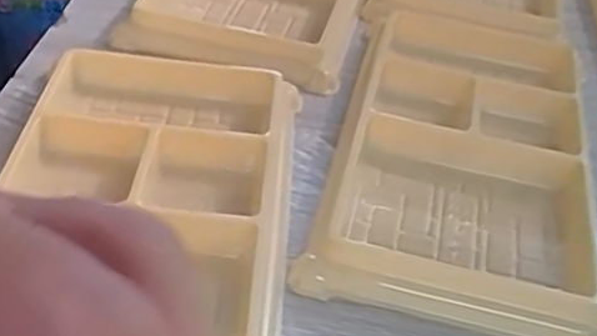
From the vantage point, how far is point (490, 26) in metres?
0.285

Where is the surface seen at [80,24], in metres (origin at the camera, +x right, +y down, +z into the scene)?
(-0.078, -0.051, 0.275)

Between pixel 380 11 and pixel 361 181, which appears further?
pixel 380 11

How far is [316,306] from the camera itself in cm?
18.8

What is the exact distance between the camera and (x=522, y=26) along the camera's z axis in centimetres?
28.4

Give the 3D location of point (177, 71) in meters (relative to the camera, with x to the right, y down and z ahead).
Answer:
(-0.039, -0.031, 0.247)

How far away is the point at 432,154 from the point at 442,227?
2.7 cm

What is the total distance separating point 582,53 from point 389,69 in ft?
0.253

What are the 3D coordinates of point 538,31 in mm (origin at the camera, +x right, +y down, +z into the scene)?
(88, -50, 283)

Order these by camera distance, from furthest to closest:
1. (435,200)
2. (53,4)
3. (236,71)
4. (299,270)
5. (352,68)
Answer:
1. (53,4)
2. (352,68)
3. (236,71)
4. (435,200)
5. (299,270)

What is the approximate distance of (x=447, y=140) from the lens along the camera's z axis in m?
0.229

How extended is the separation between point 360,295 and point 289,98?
7.9 cm

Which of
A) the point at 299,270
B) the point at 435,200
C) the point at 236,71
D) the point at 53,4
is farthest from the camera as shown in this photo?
the point at 53,4

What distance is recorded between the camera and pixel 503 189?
0.743 feet

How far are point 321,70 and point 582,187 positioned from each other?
0.297 feet

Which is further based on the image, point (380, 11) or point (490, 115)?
point (380, 11)

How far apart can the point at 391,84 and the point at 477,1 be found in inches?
2.81

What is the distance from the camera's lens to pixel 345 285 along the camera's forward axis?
191 mm

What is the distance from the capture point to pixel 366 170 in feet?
0.752

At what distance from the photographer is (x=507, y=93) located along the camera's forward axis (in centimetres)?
25.3

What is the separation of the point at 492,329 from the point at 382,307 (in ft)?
0.088

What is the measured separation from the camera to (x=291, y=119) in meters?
0.241
